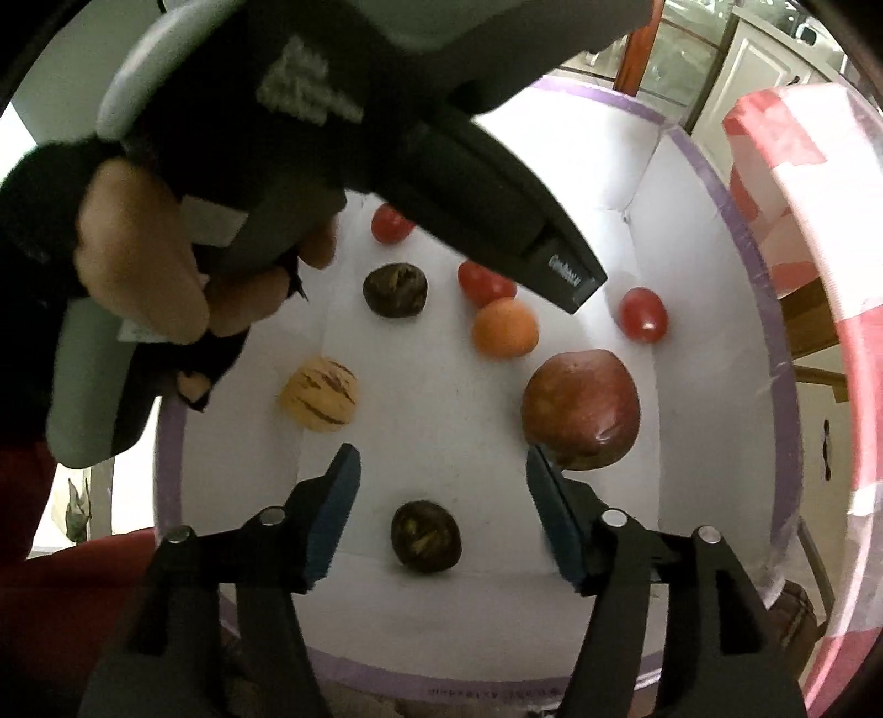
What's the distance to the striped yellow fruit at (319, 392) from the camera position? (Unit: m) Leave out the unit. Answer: 0.167
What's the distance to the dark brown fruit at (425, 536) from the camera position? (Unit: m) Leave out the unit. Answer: 0.154
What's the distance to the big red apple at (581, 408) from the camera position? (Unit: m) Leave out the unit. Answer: 0.140
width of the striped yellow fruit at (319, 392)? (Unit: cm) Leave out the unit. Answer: 4.1
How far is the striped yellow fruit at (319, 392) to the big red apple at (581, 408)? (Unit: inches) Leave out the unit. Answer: 5.0
